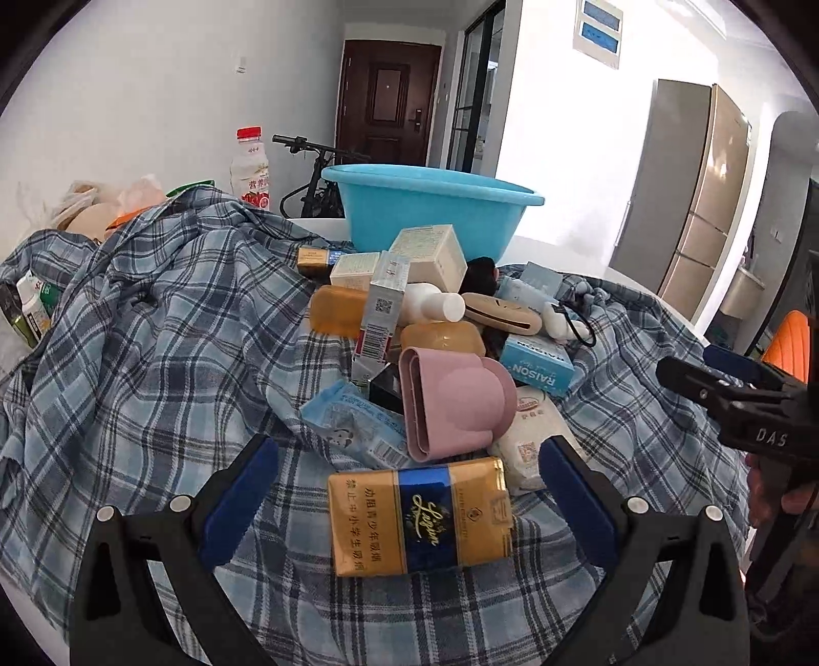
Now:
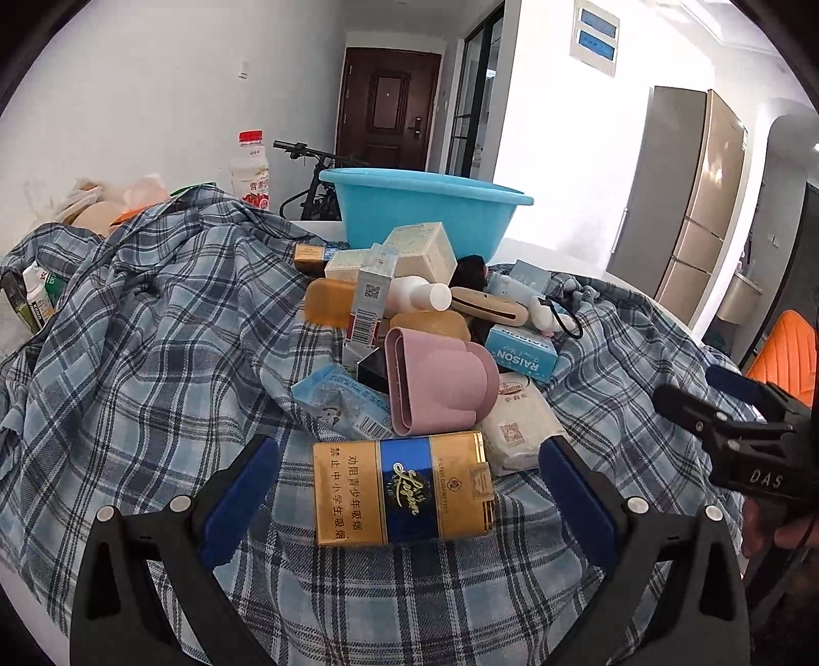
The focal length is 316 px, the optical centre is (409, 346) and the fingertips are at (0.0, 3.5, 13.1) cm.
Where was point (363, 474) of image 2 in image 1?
[381, 506]
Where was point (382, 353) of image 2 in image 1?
[394, 370]
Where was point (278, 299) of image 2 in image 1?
[281, 307]
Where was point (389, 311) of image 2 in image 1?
[400, 322]
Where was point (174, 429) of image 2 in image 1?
[178, 452]
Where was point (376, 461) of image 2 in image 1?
[394, 493]
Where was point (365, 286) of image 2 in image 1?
[376, 300]
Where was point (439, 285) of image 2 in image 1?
[453, 295]
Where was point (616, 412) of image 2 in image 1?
[629, 423]
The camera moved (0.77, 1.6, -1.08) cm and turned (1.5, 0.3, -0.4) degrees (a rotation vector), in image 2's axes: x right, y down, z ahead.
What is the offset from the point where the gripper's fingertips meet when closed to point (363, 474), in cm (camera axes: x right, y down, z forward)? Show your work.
Match in image 1: (381, 506)
Lens distortion: too large to triangulate
Depth ≈ 14.0 cm
Right of the camera ≈ -2.2 cm
Down from the camera ≈ 6.0 cm
Offset = (right, down, depth) - fingertips = (-2.2, 6.0, 14.0) - (0.0, 3.5, 13.1) = (-2.2, 2.5, 0.9) cm
Between the fingers? no
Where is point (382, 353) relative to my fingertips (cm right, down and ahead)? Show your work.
Match in image 1: (394, 370)
Lens distortion: small
Without the rotation = (394, 370) rotated by (-1.5, -0.3, 0.4) degrees = (392, 378)
Parallax in y = 378 - 353 = 25 px
Pixels from centre = 378 - 346 = 32 px
Depth = (focal length · move down - pixels from centre · move ahead) / parallax = (316 · 1.6 - 32 · (-1.08)) / 25 = (505.6 - (-34.56)) / 25 = 540.16 / 25 = 21.6 cm
Right of the camera = (x - centre x) · depth / focal length = (382 - 409) · 21.6 / 316 = -1.8 cm
Down from the camera = (y - centre y) · depth / focal length = (353 - 346) · 21.6 / 316 = 0.5 cm
Offset = (right, down, depth) - fingertips = (-1.8, 0.5, 21.6) - (0.0, 3.5, 13.1) = (-1.8, -3.0, 8.5) cm
Between the fingers? no
